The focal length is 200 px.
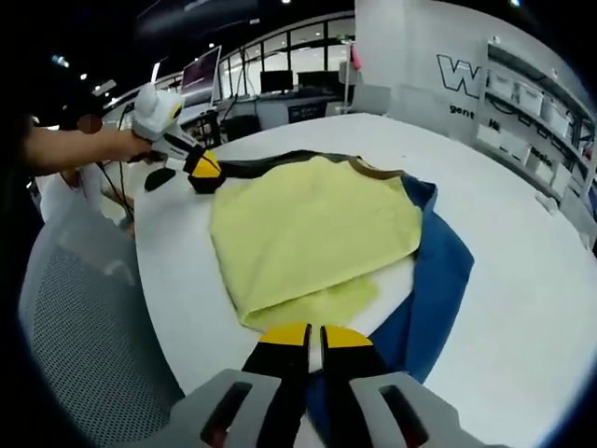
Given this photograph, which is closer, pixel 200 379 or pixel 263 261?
pixel 200 379

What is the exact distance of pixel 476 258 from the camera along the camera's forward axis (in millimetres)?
201

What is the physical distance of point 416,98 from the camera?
1.040 meters

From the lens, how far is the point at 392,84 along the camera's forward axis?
1.718 meters

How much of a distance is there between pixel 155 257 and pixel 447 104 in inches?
70.02

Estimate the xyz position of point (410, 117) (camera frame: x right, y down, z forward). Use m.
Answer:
(0.747, -0.862, 1.133)

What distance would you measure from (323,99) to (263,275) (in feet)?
8.207

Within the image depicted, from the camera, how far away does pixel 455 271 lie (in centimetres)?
18.0

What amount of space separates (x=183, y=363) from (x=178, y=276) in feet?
0.354

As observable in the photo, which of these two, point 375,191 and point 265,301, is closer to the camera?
point 265,301

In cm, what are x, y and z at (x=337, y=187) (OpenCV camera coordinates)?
(4.4, -7.5, 31.1)

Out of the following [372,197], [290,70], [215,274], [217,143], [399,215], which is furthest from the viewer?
[290,70]

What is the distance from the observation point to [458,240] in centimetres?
20.0

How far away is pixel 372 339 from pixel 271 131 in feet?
2.281

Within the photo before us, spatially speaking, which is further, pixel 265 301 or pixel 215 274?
pixel 215 274

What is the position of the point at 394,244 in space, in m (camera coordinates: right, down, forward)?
(0.101, 0.013, 0.221)

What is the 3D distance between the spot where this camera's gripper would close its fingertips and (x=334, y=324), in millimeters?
39

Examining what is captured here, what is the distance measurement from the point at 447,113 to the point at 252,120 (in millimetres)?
2156

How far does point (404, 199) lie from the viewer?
0.285 meters

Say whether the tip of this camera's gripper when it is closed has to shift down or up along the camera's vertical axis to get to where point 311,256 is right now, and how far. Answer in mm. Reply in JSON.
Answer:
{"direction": "up", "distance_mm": 32}

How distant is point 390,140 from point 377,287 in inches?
21.44

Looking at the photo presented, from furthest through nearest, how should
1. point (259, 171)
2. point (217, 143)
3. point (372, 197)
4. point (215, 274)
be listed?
point (217, 143) > point (259, 171) > point (372, 197) > point (215, 274)

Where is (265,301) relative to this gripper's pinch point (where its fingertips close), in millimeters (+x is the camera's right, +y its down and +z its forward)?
(-52, 6, 42)

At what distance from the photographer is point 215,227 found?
0.254 m

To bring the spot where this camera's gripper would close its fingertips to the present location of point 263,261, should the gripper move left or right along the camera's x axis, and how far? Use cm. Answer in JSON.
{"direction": "left", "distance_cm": 6.0}

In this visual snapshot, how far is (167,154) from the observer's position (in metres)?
0.222

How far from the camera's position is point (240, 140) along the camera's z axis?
57.7 cm
